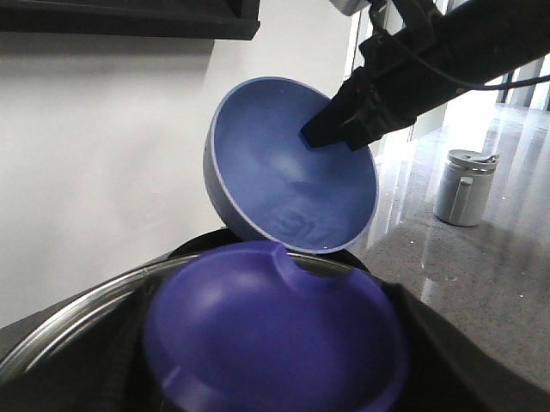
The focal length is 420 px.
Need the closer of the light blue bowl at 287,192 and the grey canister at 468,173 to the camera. The light blue bowl
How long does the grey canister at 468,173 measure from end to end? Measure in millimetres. 141mm
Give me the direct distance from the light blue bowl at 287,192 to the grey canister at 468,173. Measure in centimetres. 49.9cm
